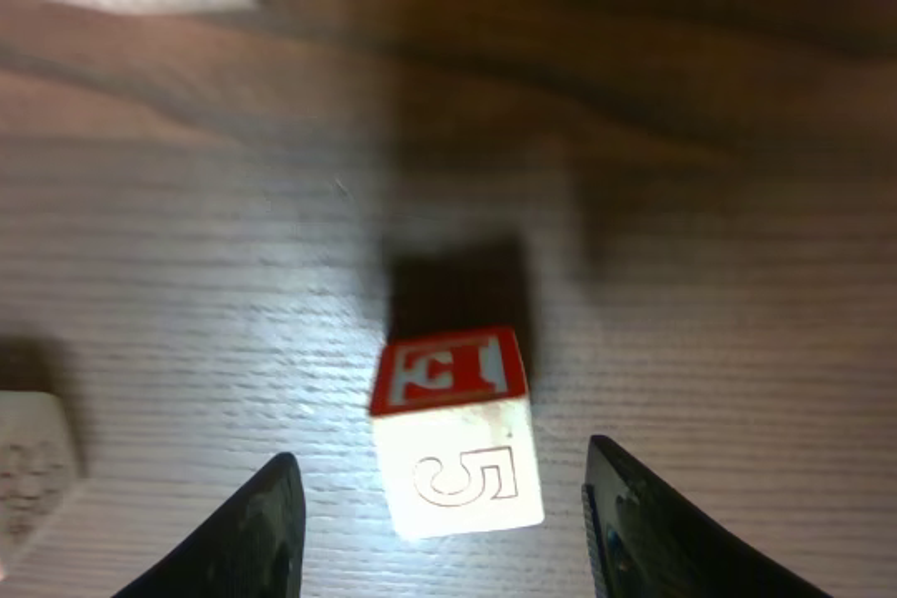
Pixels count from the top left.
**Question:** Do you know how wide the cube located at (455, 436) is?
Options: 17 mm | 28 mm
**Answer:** 28 mm

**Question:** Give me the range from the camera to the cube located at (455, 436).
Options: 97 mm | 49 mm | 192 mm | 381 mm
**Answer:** 97 mm

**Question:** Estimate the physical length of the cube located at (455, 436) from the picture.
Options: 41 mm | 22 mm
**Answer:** 41 mm

